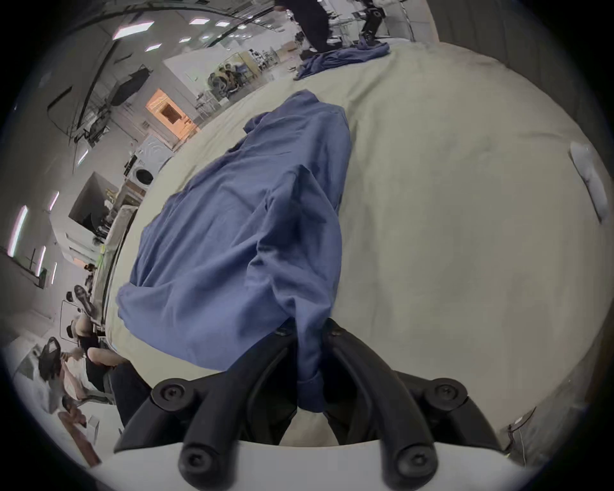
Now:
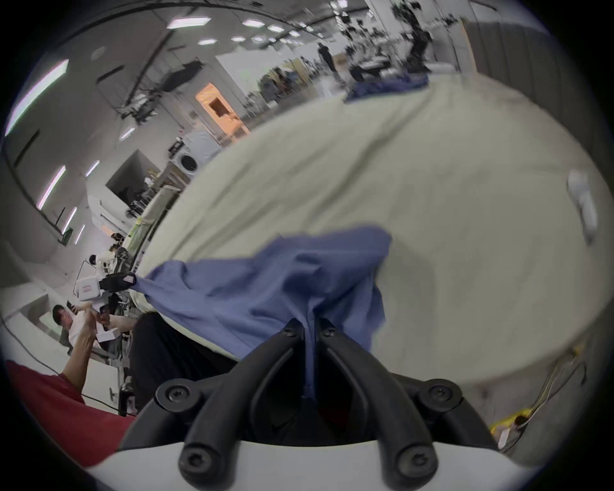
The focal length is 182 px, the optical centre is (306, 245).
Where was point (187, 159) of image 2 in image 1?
[142, 173]
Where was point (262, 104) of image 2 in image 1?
[213, 102]
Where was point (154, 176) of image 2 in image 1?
[113, 197]
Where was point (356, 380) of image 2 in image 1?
on the gripper
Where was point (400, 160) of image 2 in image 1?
[377, 129]
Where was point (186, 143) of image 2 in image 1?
[139, 155]
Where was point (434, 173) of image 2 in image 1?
[429, 142]
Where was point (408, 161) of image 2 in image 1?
[389, 130]
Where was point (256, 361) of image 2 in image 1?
on the gripper
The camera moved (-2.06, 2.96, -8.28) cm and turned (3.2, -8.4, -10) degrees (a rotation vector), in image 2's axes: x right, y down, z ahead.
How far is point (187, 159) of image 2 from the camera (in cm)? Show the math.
In image 1: (142, 173)
Lens distortion: too large to triangulate
Depth by eye: about 236.3 cm
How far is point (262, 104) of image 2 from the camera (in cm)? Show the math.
In image 1: (213, 102)
Lens distortion: too large to triangulate
Depth by eye: about 495.5 cm
